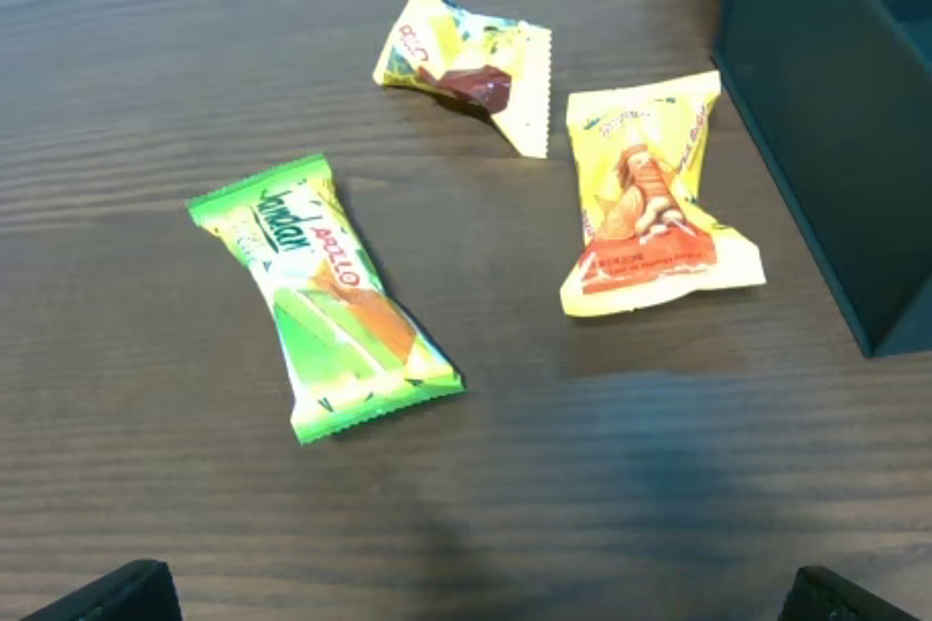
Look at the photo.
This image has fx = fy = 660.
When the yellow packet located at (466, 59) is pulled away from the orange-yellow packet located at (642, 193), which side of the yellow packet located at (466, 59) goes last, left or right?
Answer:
right
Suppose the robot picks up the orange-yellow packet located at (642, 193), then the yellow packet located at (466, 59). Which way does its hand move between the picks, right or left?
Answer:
left
